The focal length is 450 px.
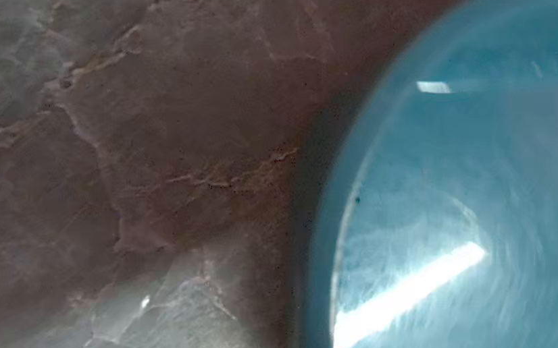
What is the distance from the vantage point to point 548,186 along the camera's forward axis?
148 millimetres

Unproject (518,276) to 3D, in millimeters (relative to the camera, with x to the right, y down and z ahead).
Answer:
(81, 32, 152)

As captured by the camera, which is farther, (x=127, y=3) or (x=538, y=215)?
(x=538, y=215)

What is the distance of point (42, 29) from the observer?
11.7 centimetres

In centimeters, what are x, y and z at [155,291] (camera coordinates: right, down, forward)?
(-3.4, 3.0, 13.5)

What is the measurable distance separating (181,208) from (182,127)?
21 mm

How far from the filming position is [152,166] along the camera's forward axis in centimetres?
12.8

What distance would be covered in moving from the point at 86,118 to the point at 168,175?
25 millimetres

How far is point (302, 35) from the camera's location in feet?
0.425

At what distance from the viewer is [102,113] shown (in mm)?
123

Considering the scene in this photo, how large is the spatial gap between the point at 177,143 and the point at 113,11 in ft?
0.120

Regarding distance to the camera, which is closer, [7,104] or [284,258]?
[7,104]

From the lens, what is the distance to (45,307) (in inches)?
5.12

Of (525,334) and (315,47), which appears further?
(525,334)

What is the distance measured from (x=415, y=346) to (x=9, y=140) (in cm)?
12.9

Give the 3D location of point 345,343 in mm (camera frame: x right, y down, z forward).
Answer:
(20, 47, 140)

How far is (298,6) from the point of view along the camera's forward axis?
0.128 metres

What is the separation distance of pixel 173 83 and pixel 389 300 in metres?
0.087

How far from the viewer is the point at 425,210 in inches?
5.45

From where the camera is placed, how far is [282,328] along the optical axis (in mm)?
144
